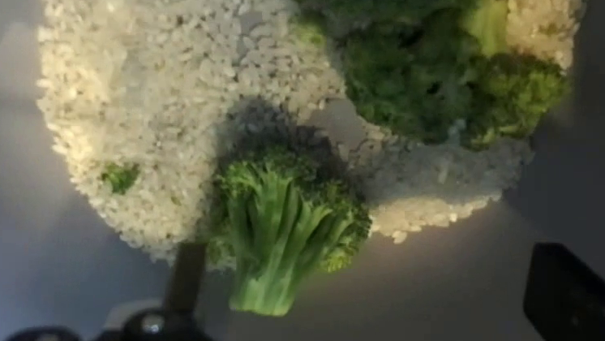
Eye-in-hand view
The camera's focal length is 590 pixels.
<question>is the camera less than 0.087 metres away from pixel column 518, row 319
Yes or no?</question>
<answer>No.</answer>
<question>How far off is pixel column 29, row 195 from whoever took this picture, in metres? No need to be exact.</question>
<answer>Roughly 0.20 metres.</answer>
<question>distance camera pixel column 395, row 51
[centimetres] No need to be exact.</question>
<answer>Roughly 17 centimetres.</answer>
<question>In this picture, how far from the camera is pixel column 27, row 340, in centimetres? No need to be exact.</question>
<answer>Roughly 10 centimetres.</answer>
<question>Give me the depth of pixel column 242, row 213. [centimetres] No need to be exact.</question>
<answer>Roughly 21 centimetres.</answer>
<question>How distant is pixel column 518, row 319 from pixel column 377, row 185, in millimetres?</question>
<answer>Roughly 69 millimetres.</answer>
